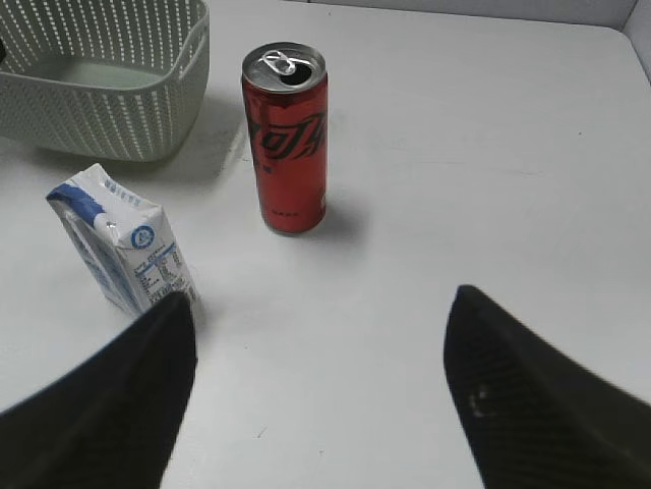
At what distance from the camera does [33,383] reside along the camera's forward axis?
32.3cm

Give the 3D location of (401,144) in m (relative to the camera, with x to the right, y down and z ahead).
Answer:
(0.070, -0.078, 0.474)

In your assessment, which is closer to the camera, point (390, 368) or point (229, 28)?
point (390, 368)

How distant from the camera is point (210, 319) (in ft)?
1.160

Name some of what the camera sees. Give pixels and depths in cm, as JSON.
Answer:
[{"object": "can", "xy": [288, 138], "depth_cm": 31.9}]

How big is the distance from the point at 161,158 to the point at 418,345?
26.7 cm

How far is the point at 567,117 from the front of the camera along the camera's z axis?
50.0 cm

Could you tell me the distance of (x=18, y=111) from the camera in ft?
1.208

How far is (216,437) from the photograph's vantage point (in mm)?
303

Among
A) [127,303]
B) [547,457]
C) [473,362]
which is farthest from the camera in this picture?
[127,303]

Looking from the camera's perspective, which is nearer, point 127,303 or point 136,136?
point 127,303

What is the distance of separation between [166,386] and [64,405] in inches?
1.09

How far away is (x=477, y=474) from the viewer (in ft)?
0.954

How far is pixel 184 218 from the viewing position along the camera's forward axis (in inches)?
16.27

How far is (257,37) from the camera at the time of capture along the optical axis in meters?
0.590

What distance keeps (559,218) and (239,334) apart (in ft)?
0.902

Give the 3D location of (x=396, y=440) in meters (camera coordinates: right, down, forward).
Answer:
(0.041, 0.129, 0.303)

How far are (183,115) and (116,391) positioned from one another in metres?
0.374
